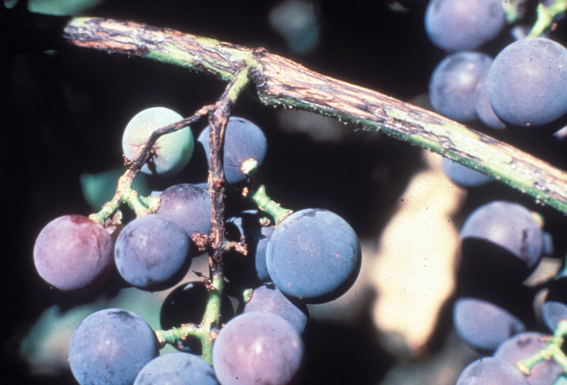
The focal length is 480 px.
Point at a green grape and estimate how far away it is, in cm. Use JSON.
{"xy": [164, 146], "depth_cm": 9.1}
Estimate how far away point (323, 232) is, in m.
0.085
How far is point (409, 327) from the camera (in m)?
0.128
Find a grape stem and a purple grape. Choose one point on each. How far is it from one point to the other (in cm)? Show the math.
Grape stem: at (217, 223), depth ~ 8.0 cm
Purple grape: at (313, 255), depth ~ 8.3 cm
Gap across the image ~ 1.7 cm
Depth gap = 8.3 - 8.0 = 0.3 cm
Distance = sqrt(gap across the image**2 + depth gap**2) = sqrt(1.7**2 + 0.3**2) = 1.7 cm
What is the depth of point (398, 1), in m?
0.115
